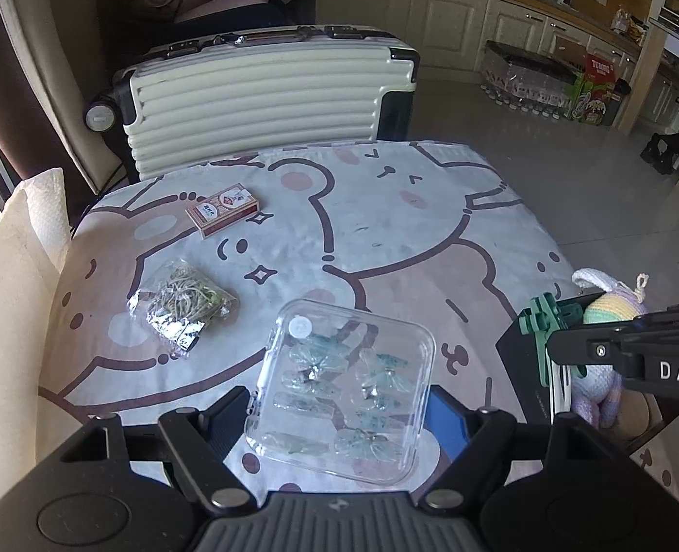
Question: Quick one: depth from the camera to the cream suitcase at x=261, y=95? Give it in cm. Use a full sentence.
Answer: In camera coordinates, the cream suitcase at x=261, y=95 has a depth of 49.7 cm.

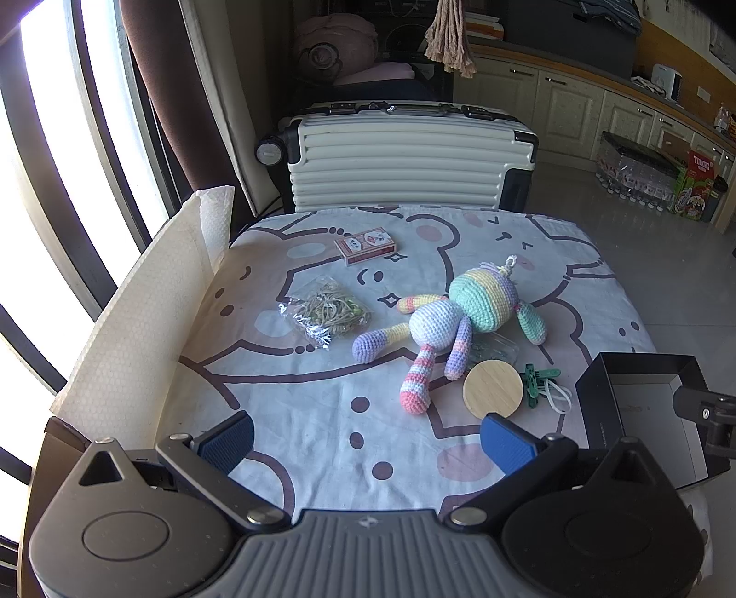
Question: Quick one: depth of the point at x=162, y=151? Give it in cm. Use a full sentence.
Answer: In camera coordinates, the point at x=162, y=151 has a depth of 49.0 cm.

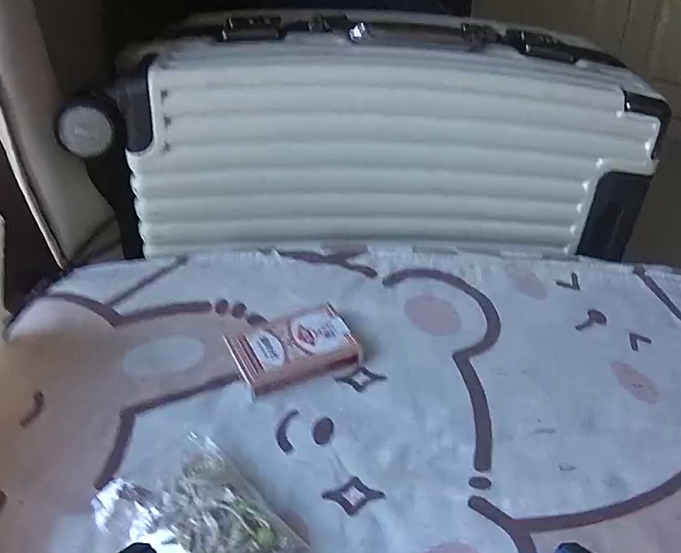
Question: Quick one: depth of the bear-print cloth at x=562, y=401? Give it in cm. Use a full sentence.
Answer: In camera coordinates, the bear-print cloth at x=562, y=401 has a depth of 42.1 cm.

